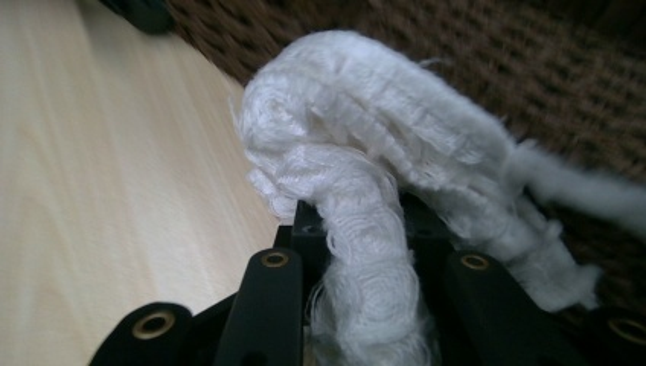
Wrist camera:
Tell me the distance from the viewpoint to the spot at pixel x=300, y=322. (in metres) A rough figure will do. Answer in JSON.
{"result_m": 0.05}
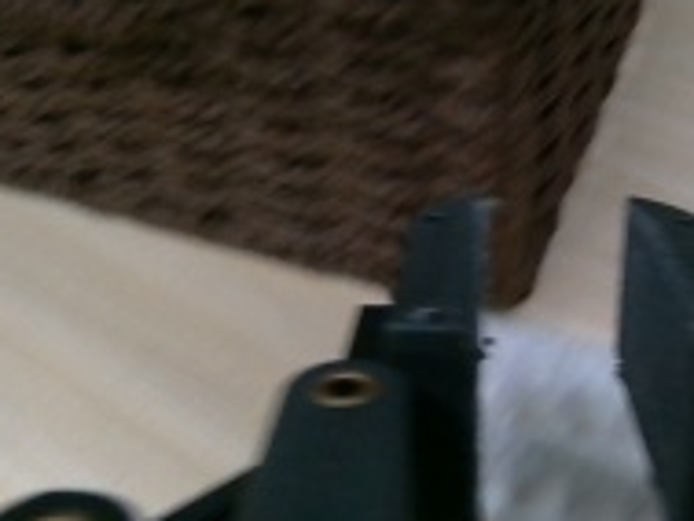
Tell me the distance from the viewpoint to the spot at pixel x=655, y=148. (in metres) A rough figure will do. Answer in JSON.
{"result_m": 0.22}
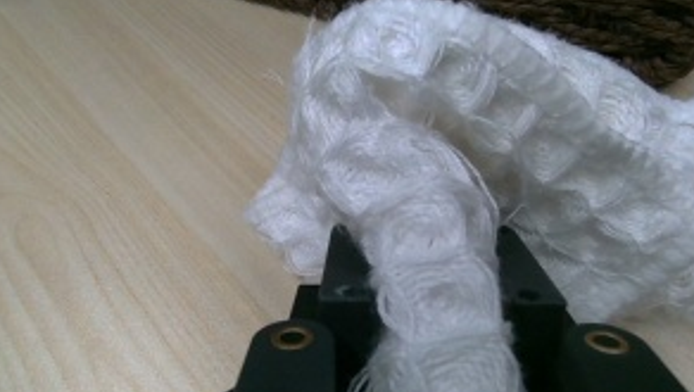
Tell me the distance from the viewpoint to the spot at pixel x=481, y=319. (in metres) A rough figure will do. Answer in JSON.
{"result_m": 0.07}
